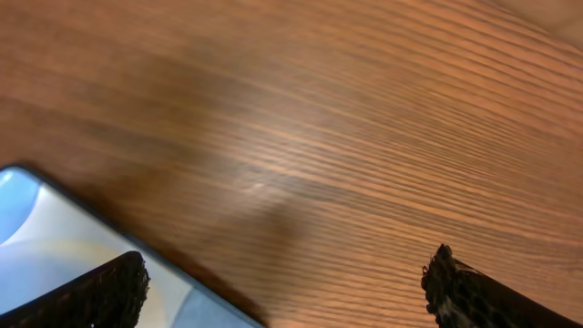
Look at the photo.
TCP to the phone at (x=59, y=240) along tool axis = 40 millimetres
